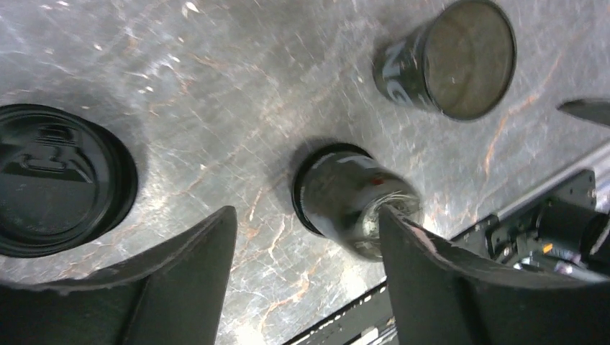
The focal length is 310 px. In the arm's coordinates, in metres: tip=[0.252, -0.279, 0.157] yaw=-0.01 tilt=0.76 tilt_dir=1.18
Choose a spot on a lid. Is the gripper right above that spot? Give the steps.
Lid: pixel (60, 164)
Where the gripper would land: (254, 166)
Error right in the image ≈ -0.131 m
Error up in the image ≈ 0.017 m
Image right, in the arm's axes = (cos(yaw), sin(yaw)) = (cos(-0.01), sin(-0.01)) = (1.000, -0.010)
Image up, in the arm's axes = (-sin(yaw), cos(yaw)) = (0.010, 1.000)
Move = error right × image right + error up × image up = -0.131 × (1.000, -0.010) + 0.017 × (0.010, 1.000) = (-0.131, 0.018) m
Goal = tip + move = (0.252, -0.279) + (-0.131, 0.018) = (0.121, -0.261) m
Distance to move = √((-0.131)² + 0.018²) = 0.132 m
Lined up (within 0.02 m)? 0.132 ≥ 0.02, so no
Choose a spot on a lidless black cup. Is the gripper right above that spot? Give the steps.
Lidless black cup: pixel (443, 72)
Where the gripper would land: (254, 166)
Error right in the image ≈ 0.124 m
Error up in the image ≈ 0.076 m
Image right, in the arm's axes = (cos(yaw), sin(yaw)) = (cos(-0.01), sin(-0.01)) = (1.000, -0.010)
Image up, in the arm's axes = (-sin(yaw), cos(yaw)) = (0.010, 1.000)
Move = error right × image right + error up × image up = 0.124 × (1.000, -0.010) + 0.076 × (0.010, 1.000) = (0.125, 0.075) m
Goal = tip + move = (0.252, -0.279) + (0.125, 0.075) = (0.377, -0.204) m
Distance to move = √(0.125² + 0.075²) = 0.146 m
Lined up (within 0.02 m)? 0.146 ≥ 0.02, so no
